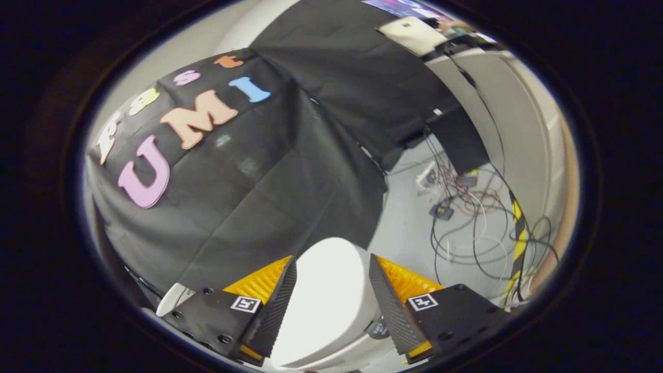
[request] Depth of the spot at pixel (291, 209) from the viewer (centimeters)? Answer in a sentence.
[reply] Looking through the camera, the spot at pixel (291, 209) is about 78.2 centimeters away.
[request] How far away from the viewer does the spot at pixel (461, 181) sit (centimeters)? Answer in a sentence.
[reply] The spot at pixel (461, 181) lies at roughly 59.1 centimeters from the camera.
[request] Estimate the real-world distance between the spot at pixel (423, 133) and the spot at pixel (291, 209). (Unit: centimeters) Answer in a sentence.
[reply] As the crow flies, the spot at pixel (423, 133) to the spot at pixel (291, 209) is 113.5 centimeters.
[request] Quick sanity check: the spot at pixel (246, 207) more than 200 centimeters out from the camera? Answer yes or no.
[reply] no
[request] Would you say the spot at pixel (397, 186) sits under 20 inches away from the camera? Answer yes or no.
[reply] no
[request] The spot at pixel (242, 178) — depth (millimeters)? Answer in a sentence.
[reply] Looking through the camera, the spot at pixel (242, 178) is about 676 millimeters away.
